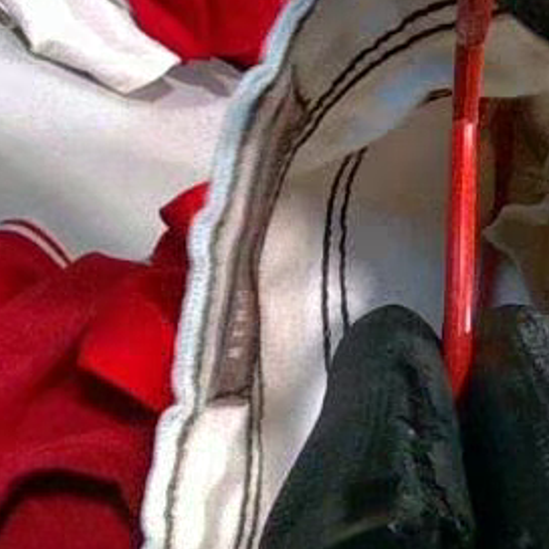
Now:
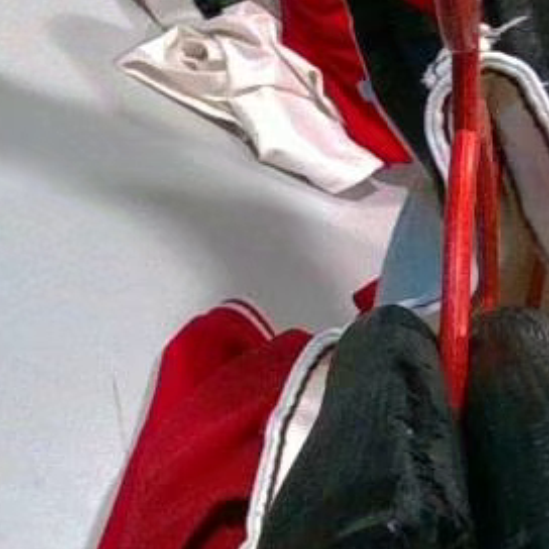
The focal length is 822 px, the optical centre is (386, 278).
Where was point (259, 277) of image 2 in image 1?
[43, 192]
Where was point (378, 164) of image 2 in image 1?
[174, 60]
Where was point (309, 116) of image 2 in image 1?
[90, 0]
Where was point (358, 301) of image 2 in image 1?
[166, 217]
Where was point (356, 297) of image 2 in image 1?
[163, 212]
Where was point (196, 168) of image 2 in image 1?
out of view
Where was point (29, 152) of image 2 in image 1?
out of view
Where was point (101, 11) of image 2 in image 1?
out of view
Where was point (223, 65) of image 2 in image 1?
out of view
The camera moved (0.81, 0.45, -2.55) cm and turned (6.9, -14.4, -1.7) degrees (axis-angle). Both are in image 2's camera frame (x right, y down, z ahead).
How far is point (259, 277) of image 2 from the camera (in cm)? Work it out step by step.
Match in image 1: (43, 192)
Lens distortion: small
Corrected for the turn = (43, 192) rotated by (-6.9, 14.4, 1.7) degrees = (269, 288)
Disparity in y = 288 - 277 = 11 px
Pixels from centre = 288 - 278 = 10 px
Depth = (focal length * move down - pixels from centre * move ahead) / disparity = (822 * 0.45 - 10 * (-2.55)) / 11 = (369.9 - (-25.5)) / 11 = 395.4 / 11 = 35.9 cm
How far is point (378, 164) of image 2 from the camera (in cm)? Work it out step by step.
Match in image 1: (174, 60)
Lens distortion: small
Corrected for the turn = (174, 60) rotated by (-6.9, 14.4, 1.7) degrees = (392, 166)
Disparity in x = 392 - 378 = 14 px
Pixels from centre = 392 - 386 = 6 px
Depth = (focal length * move right - pixels from centre * move ahead) / disparity = (822 * 0.81 - 6 * (-2.55)) / 14 = (665.82 - (-15.3)) / 14 = 681.12 / 14 = 48.7 cm
